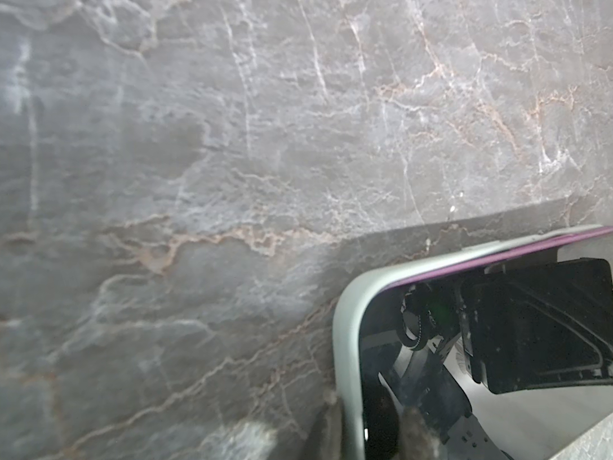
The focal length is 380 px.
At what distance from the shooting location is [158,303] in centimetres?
8.5

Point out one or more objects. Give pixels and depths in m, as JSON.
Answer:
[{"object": "pale phone case", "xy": [345, 341], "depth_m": 0.097}]

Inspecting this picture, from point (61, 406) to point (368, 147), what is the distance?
87 millimetres

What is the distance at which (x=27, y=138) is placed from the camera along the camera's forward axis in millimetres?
76

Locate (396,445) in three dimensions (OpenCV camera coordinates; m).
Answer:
(0.024, 0.051, 0.098)

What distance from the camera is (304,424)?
9.9 cm

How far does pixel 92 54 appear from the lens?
8.0 cm

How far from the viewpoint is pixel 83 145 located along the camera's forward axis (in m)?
0.079

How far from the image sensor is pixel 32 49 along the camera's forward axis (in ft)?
0.249

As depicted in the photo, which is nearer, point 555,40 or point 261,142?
point 261,142

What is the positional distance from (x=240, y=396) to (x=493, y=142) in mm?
117

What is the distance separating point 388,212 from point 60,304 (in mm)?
79

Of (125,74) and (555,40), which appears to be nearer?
(125,74)

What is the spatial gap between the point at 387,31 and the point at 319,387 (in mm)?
99

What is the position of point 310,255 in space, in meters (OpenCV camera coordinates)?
(0.002, 0.006, 0.100)

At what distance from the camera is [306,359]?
99mm

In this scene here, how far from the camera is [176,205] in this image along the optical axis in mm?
86
